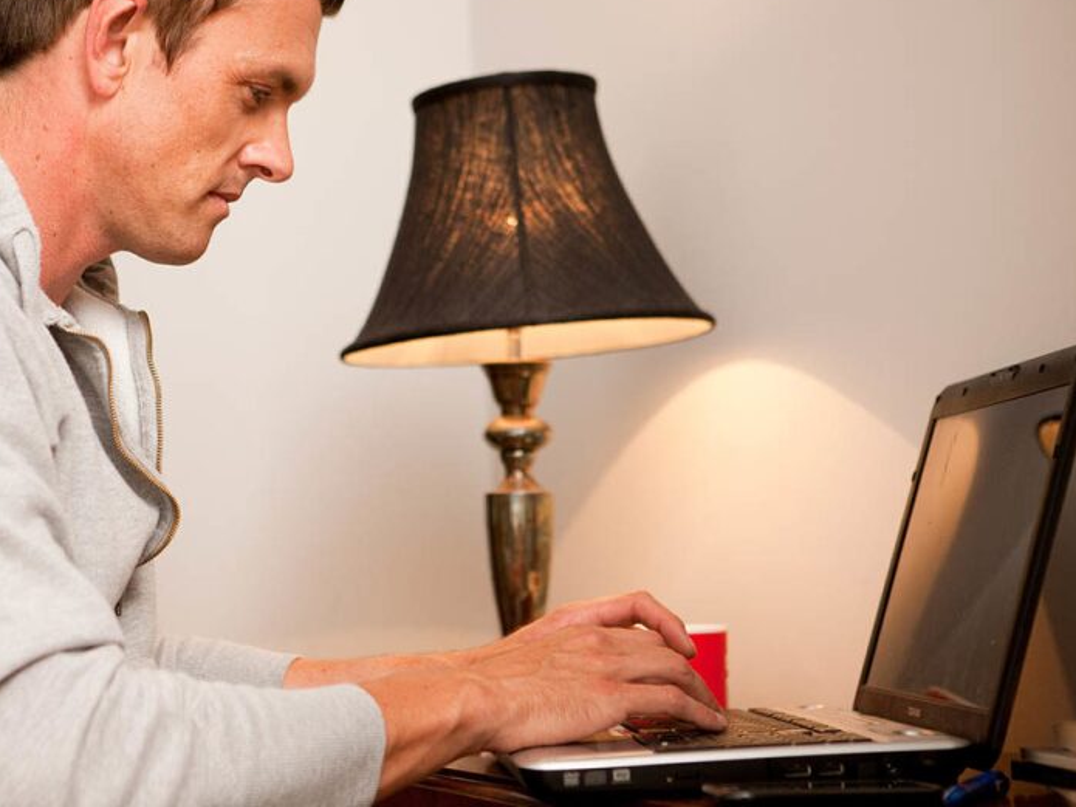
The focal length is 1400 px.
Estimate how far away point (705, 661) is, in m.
1.316
